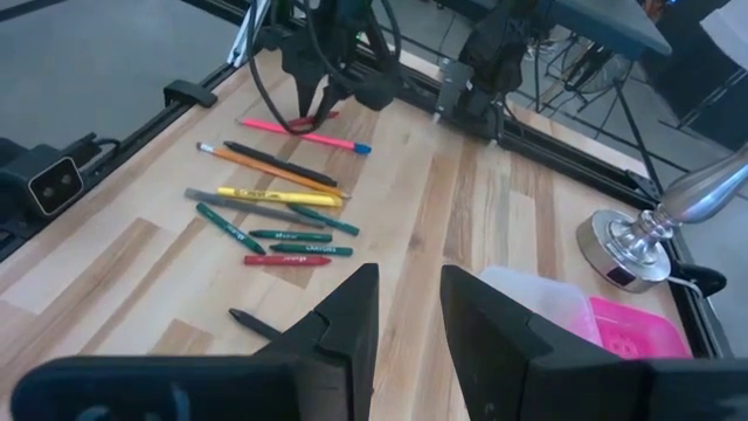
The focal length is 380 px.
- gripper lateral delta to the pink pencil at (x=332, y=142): Left: 0.07 metres.
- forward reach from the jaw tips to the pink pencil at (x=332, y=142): 0.43 metres.
